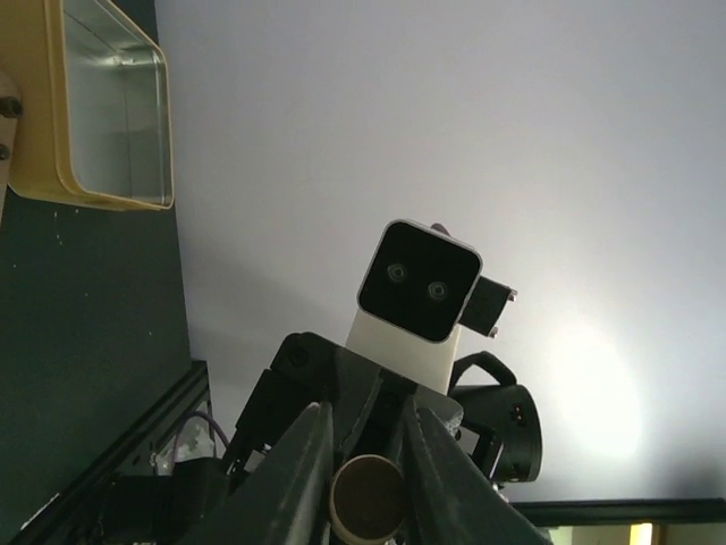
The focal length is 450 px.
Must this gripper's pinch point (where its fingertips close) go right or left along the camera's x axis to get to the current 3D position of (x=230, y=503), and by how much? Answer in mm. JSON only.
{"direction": "left", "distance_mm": 18}

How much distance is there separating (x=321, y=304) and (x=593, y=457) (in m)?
0.551

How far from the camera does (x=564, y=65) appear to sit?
0.668 m

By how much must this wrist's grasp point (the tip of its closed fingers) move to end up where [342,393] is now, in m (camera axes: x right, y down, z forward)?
(-0.008, 0.004, 0.044)

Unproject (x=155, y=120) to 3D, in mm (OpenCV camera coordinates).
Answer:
(-246, -182, 521)

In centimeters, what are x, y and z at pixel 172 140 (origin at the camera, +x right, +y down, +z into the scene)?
(-29.9, -21.0, 69.0)

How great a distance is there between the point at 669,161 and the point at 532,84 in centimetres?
25.1

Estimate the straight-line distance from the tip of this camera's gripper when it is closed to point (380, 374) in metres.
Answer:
0.077

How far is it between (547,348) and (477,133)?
0.371 m

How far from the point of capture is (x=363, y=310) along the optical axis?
7.49 inches

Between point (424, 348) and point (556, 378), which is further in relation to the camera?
point (556, 378)

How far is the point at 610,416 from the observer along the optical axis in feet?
2.516

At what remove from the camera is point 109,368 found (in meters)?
0.479

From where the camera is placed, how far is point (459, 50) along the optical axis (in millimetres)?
666

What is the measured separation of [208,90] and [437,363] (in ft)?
2.119

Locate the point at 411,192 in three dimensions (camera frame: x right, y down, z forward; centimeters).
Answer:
(7.3, -13.0, 70.2)

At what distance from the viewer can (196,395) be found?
70.7 cm

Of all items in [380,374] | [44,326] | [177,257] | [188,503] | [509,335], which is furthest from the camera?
[509,335]

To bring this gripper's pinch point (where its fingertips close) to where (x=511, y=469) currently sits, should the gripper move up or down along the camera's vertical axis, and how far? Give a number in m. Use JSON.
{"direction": "down", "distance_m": 0.075}

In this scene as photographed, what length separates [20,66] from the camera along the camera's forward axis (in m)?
0.339

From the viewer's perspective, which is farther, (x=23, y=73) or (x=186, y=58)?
(x=186, y=58)

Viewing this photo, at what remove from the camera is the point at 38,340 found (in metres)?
0.378

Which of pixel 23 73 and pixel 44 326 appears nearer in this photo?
pixel 23 73

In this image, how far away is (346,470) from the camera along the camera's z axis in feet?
0.277

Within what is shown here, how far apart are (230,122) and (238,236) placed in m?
0.177

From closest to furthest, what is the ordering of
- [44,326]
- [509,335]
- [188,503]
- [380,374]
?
[380,374]
[44,326]
[188,503]
[509,335]

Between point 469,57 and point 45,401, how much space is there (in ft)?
2.232
